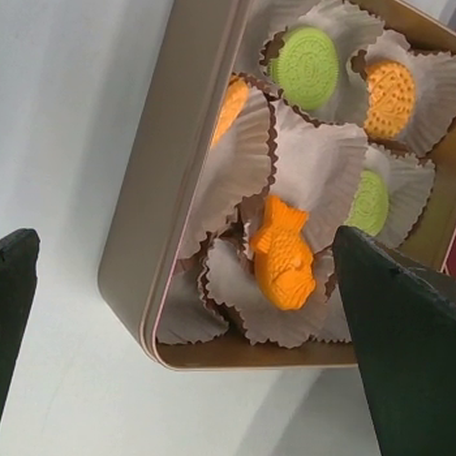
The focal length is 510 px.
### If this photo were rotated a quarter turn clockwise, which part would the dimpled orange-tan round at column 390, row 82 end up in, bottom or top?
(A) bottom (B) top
A

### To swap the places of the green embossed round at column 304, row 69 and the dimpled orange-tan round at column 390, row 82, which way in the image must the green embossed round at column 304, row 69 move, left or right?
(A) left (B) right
B

